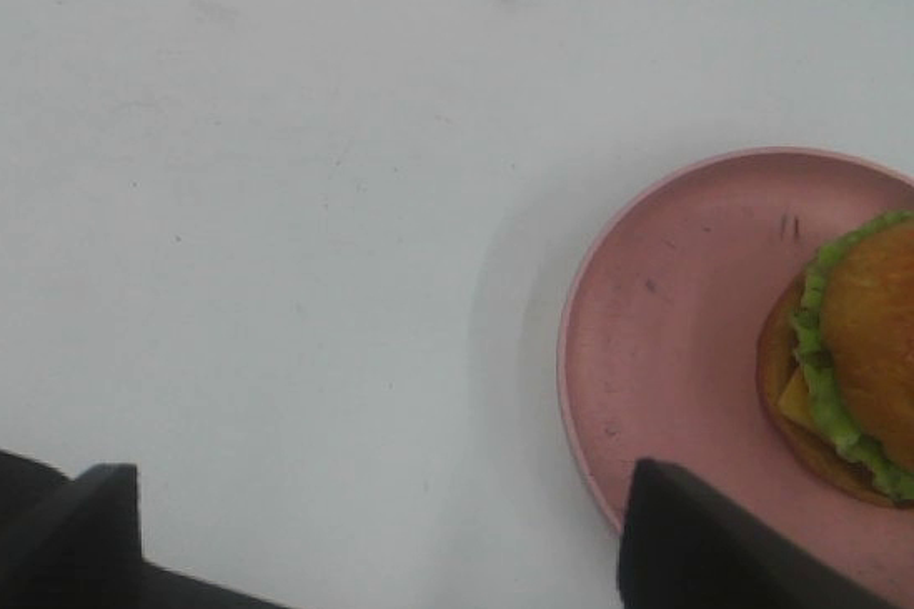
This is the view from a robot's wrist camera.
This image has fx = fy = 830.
Operator: Would the gripper still be short of the round pink plate at (663, 340) after advancing 100 mm in the direction it points?
[a] No
[b] Yes
Robot: b
Operator: Where is the round pink plate at (663, 340) left-right relative to the gripper fingers, and how far?
[a] 121 mm right
[b] 121 mm left
Robot: a
Operator: From the jaws, how far left or right is the burger at (851, 360)?
[a] 158 mm left
[b] 158 mm right
Robot: b
